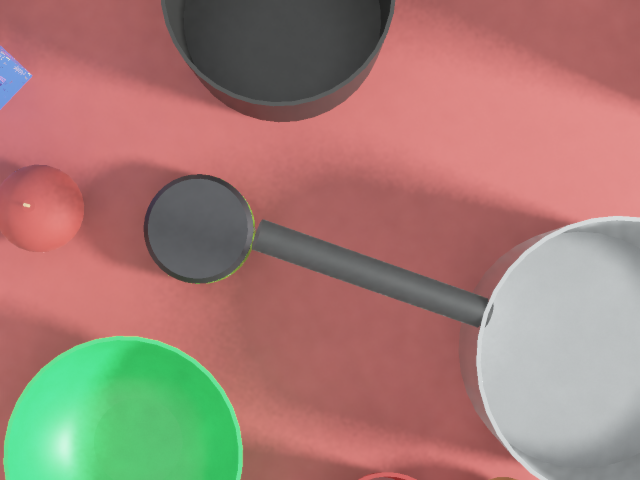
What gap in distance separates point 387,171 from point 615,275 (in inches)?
7.87

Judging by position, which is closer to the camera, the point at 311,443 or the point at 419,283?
the point at 419,283

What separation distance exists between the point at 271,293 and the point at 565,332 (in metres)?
0.236

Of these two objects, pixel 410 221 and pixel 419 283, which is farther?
pixel 410 221

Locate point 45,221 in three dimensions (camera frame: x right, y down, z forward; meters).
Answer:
(-0.205, -0.014, 0.796)

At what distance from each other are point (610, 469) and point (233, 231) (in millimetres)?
347

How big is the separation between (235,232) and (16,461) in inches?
9.29

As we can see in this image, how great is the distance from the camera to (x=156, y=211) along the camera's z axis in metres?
0.821

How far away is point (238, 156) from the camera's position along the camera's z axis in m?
0.858

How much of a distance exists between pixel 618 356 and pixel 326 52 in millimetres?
337

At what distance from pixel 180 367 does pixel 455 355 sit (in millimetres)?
218

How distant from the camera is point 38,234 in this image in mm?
799

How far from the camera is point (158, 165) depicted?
33.75 inches

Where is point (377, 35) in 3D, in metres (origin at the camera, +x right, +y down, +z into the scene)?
(0.046, -0.165, 0.858)

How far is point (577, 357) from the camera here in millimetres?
849

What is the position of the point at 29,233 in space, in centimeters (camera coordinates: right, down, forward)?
(-21.7, -0.5, 79.8)

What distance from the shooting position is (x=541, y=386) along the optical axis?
33.37 inches

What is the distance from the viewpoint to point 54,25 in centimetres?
86.1

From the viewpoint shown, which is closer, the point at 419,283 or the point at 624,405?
the point at 419,283

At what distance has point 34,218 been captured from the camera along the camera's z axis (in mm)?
794

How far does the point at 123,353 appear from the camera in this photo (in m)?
0.819
